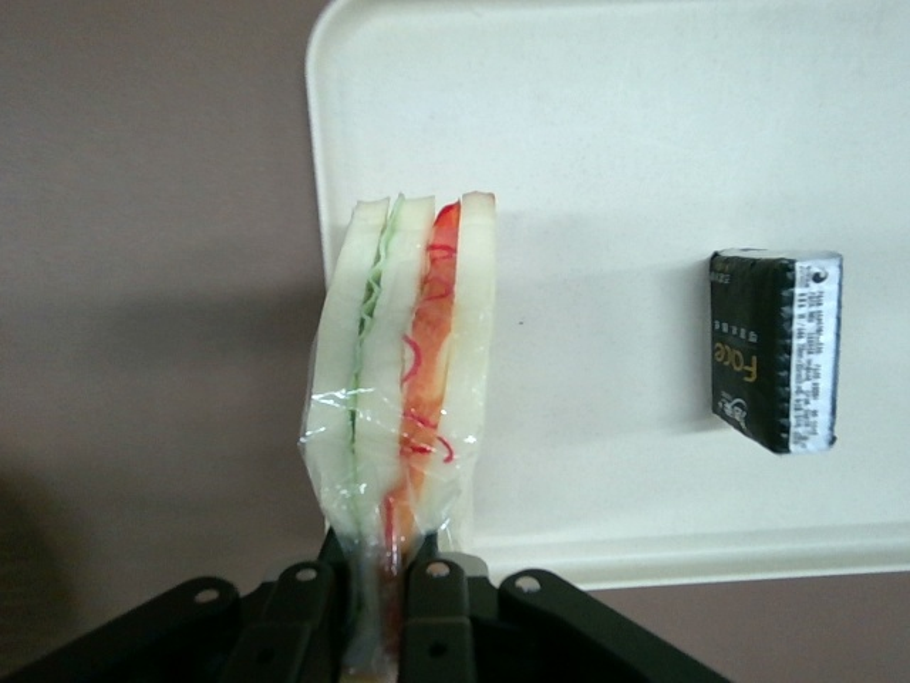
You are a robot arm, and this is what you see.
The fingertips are four inches off the table.
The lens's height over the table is ten inches.
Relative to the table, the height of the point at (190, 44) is zero inches.
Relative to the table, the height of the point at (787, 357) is two inches.
